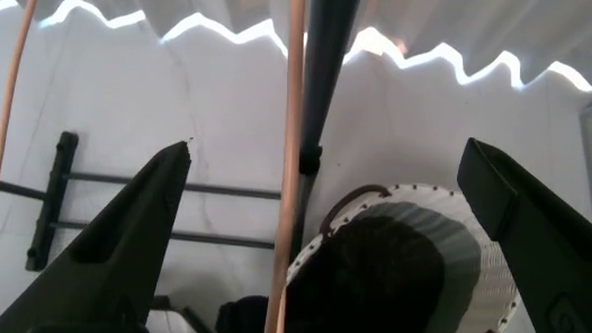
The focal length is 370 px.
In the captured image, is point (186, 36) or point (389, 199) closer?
point (389, 199)

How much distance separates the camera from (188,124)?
1.123 meters

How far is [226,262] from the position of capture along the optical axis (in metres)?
1.038

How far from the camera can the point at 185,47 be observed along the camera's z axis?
1174 mm

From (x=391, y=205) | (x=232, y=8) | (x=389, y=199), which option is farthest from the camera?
(x=232, y=8)

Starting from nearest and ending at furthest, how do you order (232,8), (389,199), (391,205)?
1. (389,199)
2. (391,205)
3. (232,8)

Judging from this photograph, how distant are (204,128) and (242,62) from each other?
9.86 inches

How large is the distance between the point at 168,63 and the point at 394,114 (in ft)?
2.436

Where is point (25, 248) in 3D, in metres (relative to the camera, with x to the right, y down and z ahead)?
(-0.771, 0.232, 1.024)

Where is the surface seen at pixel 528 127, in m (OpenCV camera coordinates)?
(0.752, -0.126, 1.164)

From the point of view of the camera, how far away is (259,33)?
3.840ft

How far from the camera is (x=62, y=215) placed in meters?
1.050

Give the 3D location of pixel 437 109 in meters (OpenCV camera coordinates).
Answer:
(0.450, -0.182, 1.158)

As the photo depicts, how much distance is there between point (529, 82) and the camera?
1.189 meters

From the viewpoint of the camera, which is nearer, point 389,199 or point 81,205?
point 389,199

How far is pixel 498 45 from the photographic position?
1.070 metres

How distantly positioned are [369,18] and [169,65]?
64.0 cm

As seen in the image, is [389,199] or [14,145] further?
[14,145]

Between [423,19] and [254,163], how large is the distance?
635 mm

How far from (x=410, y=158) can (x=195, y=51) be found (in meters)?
0.767

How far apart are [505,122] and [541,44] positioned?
0.248 metres

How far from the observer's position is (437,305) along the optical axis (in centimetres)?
85.7

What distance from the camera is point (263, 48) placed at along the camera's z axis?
3.855 ft
